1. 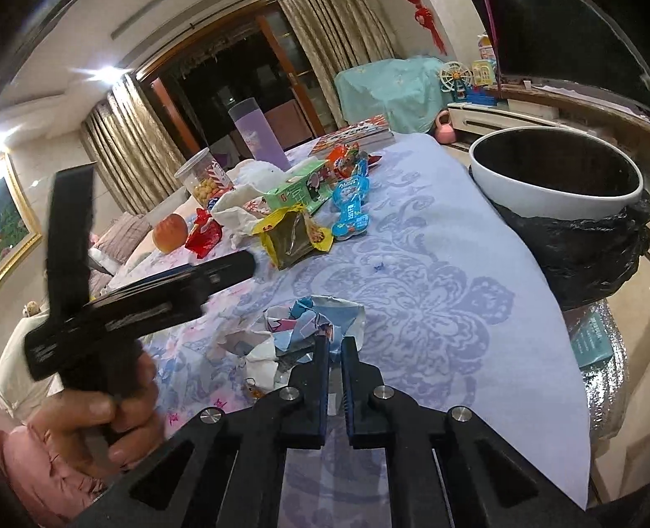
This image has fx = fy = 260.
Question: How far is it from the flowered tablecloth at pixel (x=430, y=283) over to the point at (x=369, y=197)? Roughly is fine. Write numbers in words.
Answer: fourteen centimetres

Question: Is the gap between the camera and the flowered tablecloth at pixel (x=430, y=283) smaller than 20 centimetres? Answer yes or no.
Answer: yes

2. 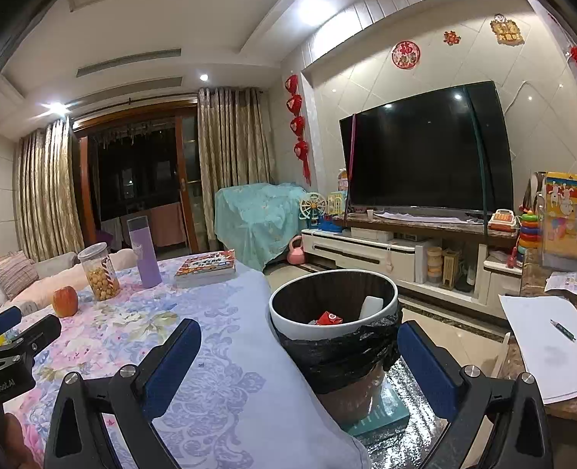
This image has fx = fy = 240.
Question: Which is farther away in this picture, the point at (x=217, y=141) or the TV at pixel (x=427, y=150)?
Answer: the point at (x=217, y=141)

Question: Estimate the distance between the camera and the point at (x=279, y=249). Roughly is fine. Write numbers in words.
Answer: two hundred nine centimetres

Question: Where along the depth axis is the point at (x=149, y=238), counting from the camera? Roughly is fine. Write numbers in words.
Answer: fifty-seven centimetres

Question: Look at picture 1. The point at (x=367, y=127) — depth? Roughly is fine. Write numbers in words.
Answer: forty-six centimetres

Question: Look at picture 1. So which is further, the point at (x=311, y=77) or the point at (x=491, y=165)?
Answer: the point at (x=311, y=77)

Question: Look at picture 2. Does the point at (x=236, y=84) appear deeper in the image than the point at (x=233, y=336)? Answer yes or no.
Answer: yes

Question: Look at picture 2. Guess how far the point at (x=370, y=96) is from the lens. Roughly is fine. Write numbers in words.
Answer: one hundred fifty-seven centimetres

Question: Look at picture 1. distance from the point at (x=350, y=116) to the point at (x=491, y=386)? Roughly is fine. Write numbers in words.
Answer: two hundred forty-nine centimetres

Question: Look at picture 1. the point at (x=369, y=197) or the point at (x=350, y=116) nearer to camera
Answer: the point at (x=369, y=197)

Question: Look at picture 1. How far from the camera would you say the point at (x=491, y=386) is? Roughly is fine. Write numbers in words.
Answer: eight centimetres

